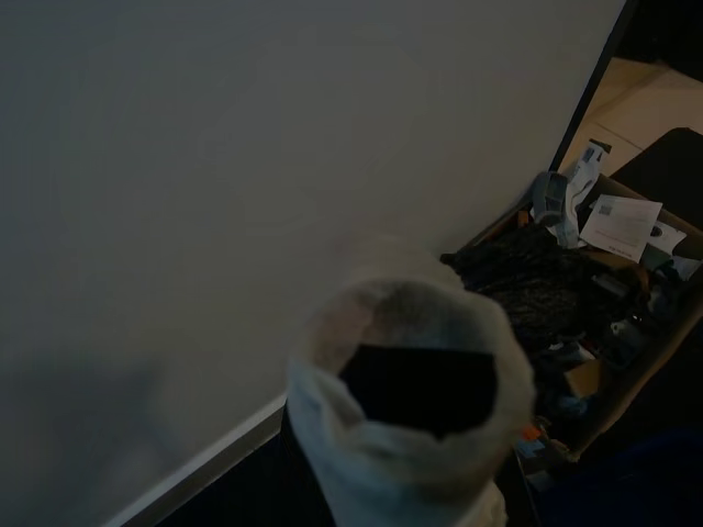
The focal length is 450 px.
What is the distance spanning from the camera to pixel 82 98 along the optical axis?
0.229 meters

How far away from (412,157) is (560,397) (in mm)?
381

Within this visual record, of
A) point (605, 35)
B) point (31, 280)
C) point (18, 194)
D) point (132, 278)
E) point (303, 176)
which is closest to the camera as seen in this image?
point (18, 194)

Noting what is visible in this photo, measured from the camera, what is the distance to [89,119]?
23.8cm

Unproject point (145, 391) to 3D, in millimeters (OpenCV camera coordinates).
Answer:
(-201, 123, 426)

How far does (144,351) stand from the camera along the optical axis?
388 mm

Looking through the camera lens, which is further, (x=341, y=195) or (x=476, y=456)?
(x=341, y=195)

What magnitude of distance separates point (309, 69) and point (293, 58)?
0.016 m

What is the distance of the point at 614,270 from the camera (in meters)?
0.643

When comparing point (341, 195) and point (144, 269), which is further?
point (341, 195)

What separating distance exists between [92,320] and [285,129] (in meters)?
0.200

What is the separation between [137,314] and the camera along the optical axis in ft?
1.161

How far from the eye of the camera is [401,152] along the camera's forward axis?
1.426 feet

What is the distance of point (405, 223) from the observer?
1.752 feet

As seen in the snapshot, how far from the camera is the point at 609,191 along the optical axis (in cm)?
74.9

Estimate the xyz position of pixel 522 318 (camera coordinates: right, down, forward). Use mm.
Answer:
(216, 72, 576)

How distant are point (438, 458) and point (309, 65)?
0.922ft

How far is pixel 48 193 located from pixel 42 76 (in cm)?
6.7

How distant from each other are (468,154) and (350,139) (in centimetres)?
19.9

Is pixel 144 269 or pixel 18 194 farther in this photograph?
pixel 144 269

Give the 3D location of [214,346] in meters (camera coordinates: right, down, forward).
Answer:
(-0.142, 0.084, 0.450)

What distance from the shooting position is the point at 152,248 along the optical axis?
32.1cm

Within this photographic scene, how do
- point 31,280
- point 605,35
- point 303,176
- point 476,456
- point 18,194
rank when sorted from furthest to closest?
point 605,35, point 303,176, point 31,280, point 18,194, point 476,456
